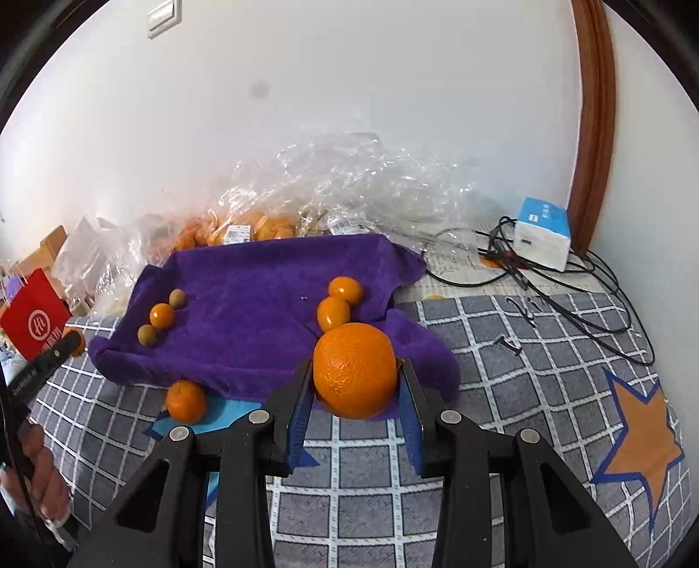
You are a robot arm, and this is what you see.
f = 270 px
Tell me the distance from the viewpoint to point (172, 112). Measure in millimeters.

341 mm

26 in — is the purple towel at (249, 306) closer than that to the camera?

yep

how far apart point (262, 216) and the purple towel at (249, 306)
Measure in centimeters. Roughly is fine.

18 cm

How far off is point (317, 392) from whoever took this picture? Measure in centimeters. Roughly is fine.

10 cm

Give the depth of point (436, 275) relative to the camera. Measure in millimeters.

326 mm

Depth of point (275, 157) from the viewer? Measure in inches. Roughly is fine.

15 in

